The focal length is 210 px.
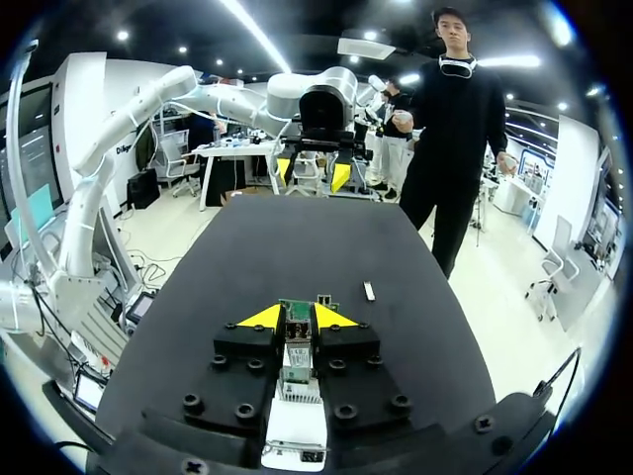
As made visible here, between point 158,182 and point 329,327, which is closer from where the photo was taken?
point 329,327

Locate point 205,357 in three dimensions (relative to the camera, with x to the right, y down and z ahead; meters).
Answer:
(-0.163, 0.208, 0.269)

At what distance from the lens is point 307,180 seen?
277.5cm

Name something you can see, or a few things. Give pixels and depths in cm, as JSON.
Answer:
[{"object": "optical module", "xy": [368, 289], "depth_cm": 40.8}]

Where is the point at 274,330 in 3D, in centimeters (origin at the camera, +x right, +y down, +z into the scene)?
(-1.3, 4.2, 8.0)

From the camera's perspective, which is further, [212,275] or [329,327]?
[212,275]

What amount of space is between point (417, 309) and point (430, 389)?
176 millimetres

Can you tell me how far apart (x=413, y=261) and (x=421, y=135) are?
0.731 m

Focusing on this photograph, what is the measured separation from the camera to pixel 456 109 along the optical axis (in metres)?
0.613

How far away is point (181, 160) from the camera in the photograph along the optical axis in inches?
108.30

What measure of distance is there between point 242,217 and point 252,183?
240.0cm

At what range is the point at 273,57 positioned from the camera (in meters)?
3.745

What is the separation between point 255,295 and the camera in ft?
1.307

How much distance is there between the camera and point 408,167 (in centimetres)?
98.8

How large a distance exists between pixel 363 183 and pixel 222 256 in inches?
95.03

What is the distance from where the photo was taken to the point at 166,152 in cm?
275.1

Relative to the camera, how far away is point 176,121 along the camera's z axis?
10.584 ft

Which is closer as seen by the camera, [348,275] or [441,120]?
[348,275]
